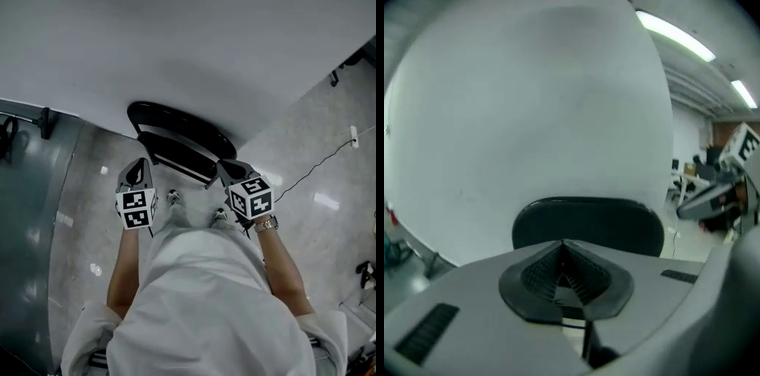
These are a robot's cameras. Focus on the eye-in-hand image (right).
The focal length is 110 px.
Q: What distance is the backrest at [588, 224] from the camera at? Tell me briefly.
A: Approximately 0.26 meters.
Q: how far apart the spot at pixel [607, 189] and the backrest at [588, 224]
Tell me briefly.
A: 0.09 meters
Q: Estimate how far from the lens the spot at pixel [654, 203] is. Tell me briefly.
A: Around 0.26 meters.
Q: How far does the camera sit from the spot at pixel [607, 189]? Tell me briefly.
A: Depth: 0.25 meters.
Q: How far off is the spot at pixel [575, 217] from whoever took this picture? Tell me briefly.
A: 0.25 meters from the camera.
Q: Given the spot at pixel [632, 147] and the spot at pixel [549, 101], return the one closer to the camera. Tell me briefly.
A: The spot at pixel [549, 101], by the look of it.
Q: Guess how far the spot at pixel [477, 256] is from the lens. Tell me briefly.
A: I'd say 0.35 meters.
